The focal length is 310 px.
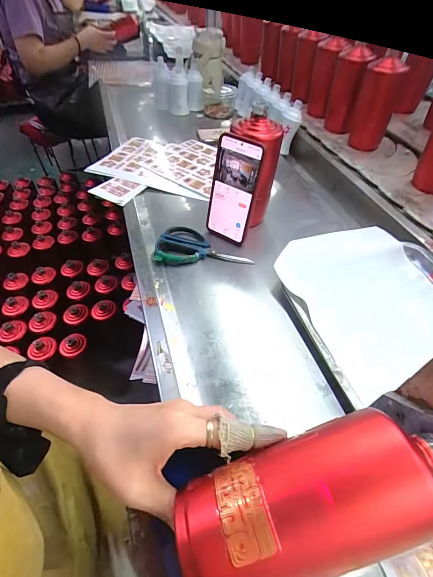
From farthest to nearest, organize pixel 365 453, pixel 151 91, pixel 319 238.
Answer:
pixel 151 91, pixel 319 238, pixel 365 453

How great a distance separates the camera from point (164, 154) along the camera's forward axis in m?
0.815

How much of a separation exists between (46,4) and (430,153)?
1.320 meters

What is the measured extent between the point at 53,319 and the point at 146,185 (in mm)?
546

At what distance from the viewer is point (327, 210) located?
24.85 inches

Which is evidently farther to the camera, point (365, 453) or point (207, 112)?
point (207, 112)

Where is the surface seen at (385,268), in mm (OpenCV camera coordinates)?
(285, -33, 516)

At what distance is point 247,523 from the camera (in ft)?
0.620

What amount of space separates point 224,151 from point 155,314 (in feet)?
0.915

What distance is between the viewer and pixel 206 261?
1.703 ft

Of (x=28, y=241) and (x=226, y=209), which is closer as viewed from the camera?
(x=226, y=209)

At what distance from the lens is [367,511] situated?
198mm

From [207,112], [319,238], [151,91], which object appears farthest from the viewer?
[151,91]

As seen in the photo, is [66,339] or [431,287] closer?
[431,287]

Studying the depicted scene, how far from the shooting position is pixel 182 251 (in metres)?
0.524

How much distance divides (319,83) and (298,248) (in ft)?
2.460

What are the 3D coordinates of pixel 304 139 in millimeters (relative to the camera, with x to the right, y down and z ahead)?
(241, -411, 845)

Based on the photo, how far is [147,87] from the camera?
3.775ft

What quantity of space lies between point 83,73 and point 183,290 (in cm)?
124.5

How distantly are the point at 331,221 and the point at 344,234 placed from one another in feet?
0.280

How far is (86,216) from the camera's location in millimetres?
1279

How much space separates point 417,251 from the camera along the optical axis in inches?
20.23

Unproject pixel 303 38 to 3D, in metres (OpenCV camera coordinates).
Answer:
(0.271, -0.777, 0.952)
